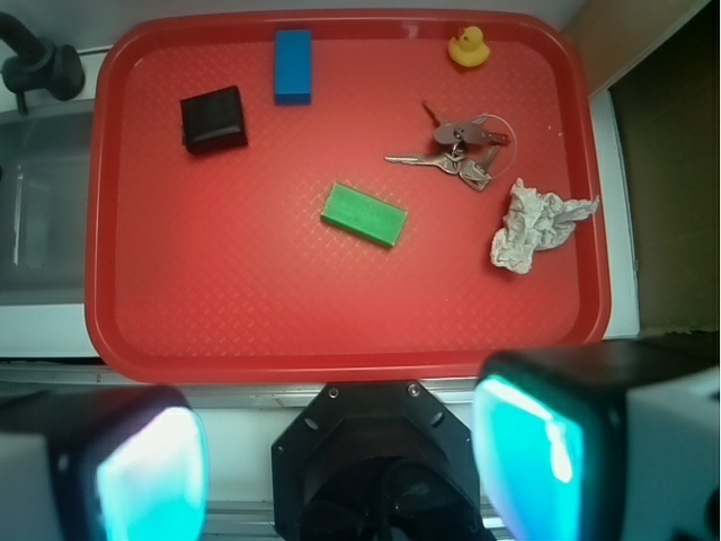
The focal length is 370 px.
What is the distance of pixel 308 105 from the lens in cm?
30.4

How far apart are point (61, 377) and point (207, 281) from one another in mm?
143

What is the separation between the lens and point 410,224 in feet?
0.973

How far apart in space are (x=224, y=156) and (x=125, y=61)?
0.404 ft

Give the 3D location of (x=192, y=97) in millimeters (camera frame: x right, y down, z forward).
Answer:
(-116, -138, 280)

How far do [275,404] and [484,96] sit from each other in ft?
1.005

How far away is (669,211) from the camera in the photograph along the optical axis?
27.2 cm

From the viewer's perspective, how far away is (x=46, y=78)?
0.278 meters

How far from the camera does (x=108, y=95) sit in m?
0.290

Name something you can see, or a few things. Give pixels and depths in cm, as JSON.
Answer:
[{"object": "blue block", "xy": [294, 67], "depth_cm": 29.6}, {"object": "black box", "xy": [212, 118], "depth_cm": 27.8}, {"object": "green block", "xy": [363, 215], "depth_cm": 28.3}, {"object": "yellow duck", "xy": [470, 47], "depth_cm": 29.7}, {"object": "red tray", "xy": [227, 283], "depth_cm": 28.9}]

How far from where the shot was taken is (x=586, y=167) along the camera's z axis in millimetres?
292

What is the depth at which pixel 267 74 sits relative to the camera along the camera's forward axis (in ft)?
1.002

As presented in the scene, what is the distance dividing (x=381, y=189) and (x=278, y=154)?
0.287 feet

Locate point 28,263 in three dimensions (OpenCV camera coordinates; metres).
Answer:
(-0.260, -0.010, 0.288)

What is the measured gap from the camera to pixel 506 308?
11.55 inches
